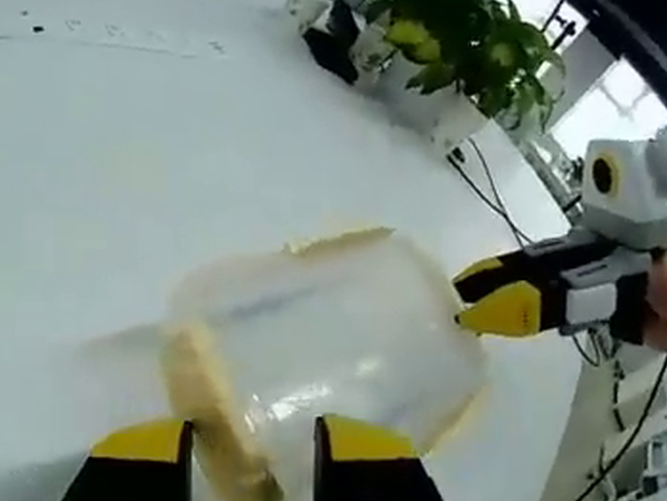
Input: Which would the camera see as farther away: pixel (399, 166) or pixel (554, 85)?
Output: Pixel (554, 85).
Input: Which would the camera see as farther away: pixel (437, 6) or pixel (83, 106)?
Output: Pixel (437, 6).
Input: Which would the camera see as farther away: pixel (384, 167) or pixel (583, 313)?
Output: Pixel (384, 167).
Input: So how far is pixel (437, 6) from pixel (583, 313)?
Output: 50.7 centimeters.
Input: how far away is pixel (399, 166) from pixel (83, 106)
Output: 39.5 centimeters.
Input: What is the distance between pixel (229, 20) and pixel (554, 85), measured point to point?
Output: 485.8 centimeters.
